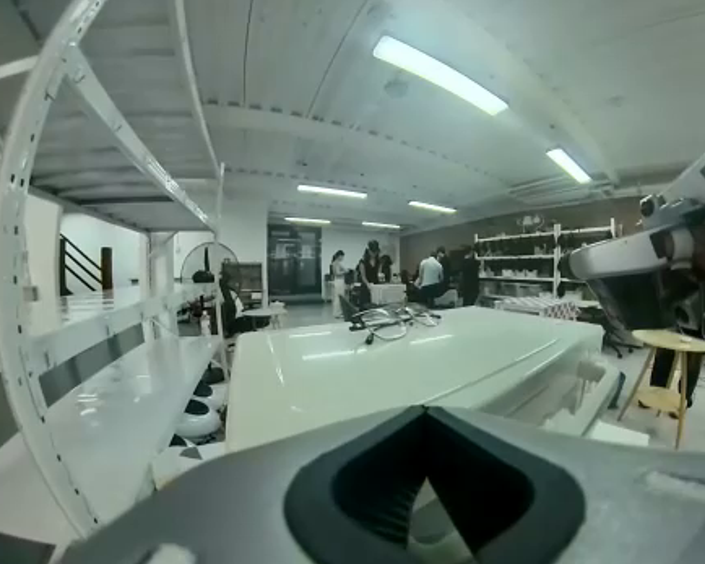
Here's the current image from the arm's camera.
depth of the spot at (350, 397): 0.5ft
camera distance difference the spot at (465, 236) vs the spot at (489, 160): 5.0ft
the spot at (457, 268) depth estimate: 15.4ft
depth reading for the spot at (642, 360): 5.3ft
camera range to the spot at (418, 254): 17.0ft
depth of the spot at (403, 197): 16.1ft
